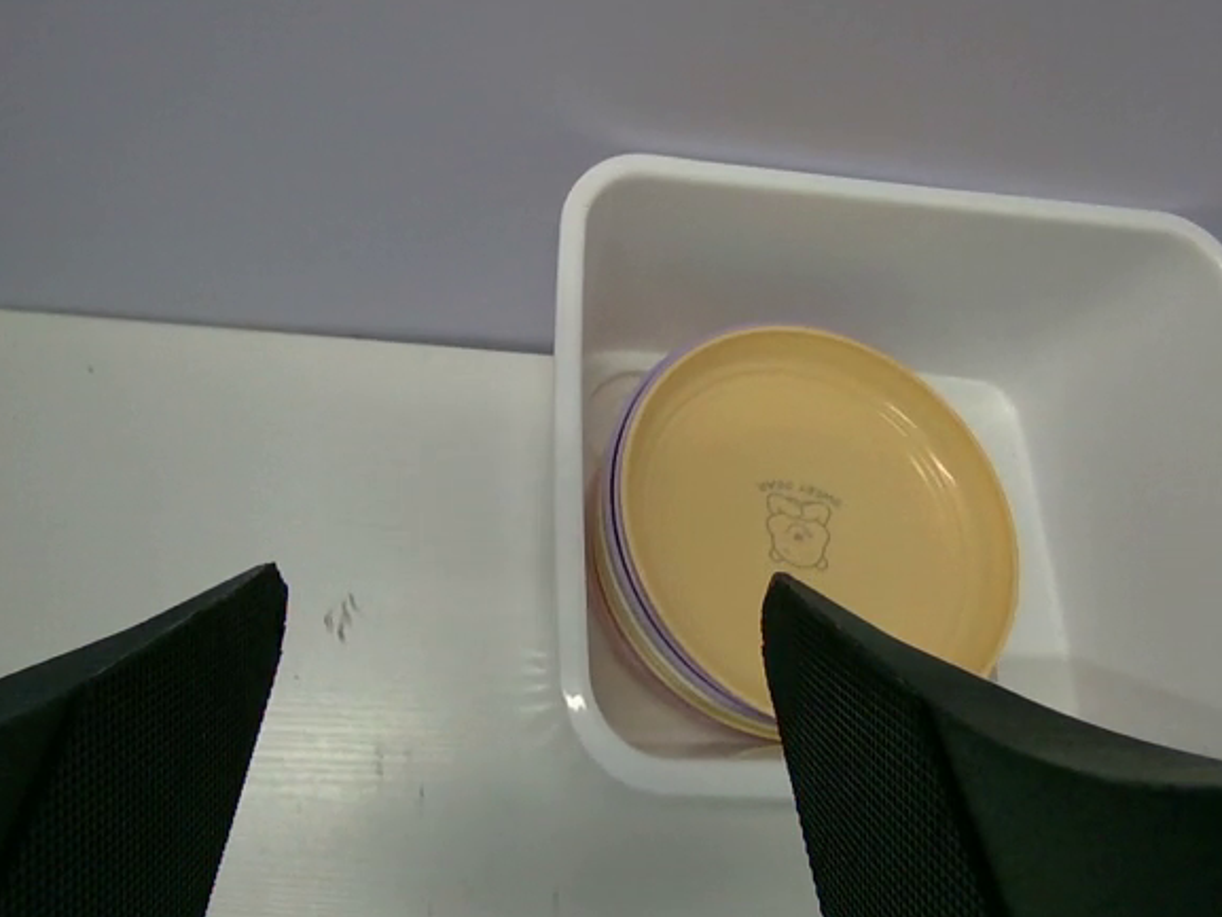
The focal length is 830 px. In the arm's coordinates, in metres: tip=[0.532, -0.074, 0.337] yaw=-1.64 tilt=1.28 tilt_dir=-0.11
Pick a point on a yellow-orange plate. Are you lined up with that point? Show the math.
Yellow-orange plate: at (810, 511)
Spot straight below the gripper: (459, 743)
Error right in the picture ≈ 0.163 m
Error up in the picture ≈ 0.105 m
Picture right, in the arm's axes = (cos(yaw), sin(yaw)) = (cos(-1.64), sin(-1.64)) = (-0.069, -0.998)
Picture up, in the arm's axes = (-sin(yaw), cos(yaw)) = (0.998, -0.069)
Move = error right × picture right + error up × picture up = 0.163 × (-0.069, -0.998) + 0.105 × (0.998, -0.069) = (0.094, -0.170) m
New position = tip + move = (0.532, -0.074) + (0.094, -0.170) = (0.626, -0.244) m
Distance to move = √(0.094² + (-0.170)²) = 0.194 m
Lined up (within 0.02 m)? 0.194 ≥ 0.02, so no
